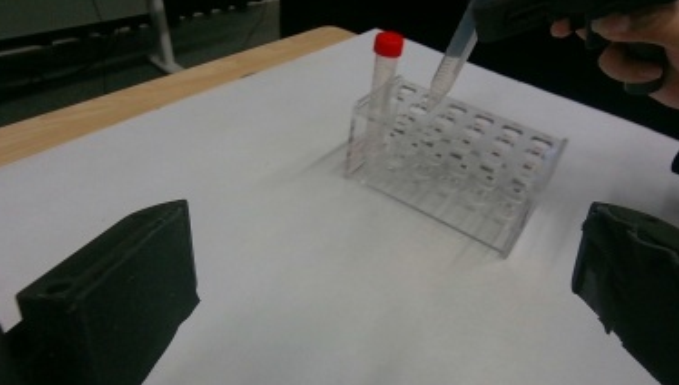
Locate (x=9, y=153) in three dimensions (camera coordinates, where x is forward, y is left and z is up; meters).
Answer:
(0.371, 0.307, 0.036)

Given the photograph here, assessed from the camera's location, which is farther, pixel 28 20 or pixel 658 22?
pixel 28 20

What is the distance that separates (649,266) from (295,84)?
18.06 inches

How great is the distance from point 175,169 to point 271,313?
169 mm

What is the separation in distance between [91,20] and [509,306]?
5.862 ft

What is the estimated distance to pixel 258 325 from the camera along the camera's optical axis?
0.242 meters

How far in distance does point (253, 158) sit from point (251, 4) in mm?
2473

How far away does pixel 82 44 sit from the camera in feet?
6.195

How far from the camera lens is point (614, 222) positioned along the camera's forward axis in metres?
0.075

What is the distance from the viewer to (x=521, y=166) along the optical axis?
0.917 feet

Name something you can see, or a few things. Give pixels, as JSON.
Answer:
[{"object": "clear rack", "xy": [469, 169]}]

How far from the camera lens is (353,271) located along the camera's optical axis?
0.281m

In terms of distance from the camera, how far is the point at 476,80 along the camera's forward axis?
551 millimetres

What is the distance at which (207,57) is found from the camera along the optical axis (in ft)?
6.277

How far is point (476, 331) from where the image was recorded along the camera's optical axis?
0.829ft

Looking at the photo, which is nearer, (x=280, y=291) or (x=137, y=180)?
(x=280, y=291)

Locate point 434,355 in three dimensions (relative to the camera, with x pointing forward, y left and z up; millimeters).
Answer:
(238, -59, -100)

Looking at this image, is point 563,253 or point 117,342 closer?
point 117,342
